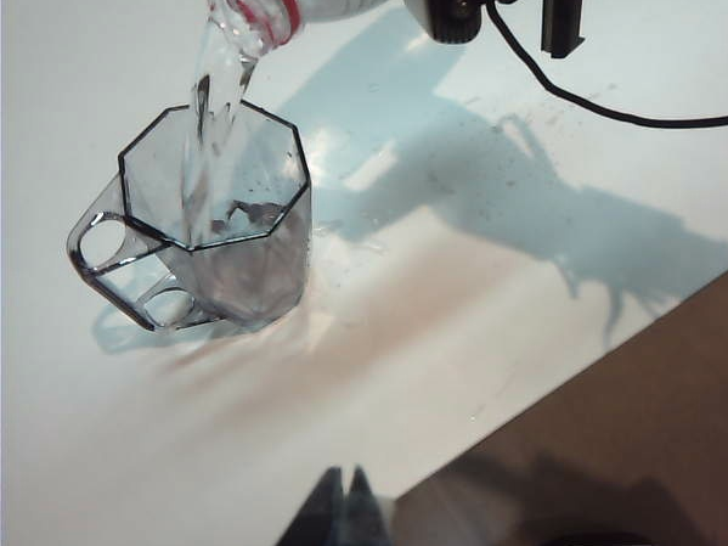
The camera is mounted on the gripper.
Question: Is the bottle seen at (263, 11) to your left, gripper-wise? Reply YES or NO.
Answer: YES

Question: Find how much the bottle seen at (263, 11) is above or below the end effector axis, per the wrist camera.
Answer: Go 2.5 in up.

Question: The bottle seen at (263, 11): still ahead of the fingertips after they advance 20 in in the direction they face? Reply YES or NO.
Answer: NO

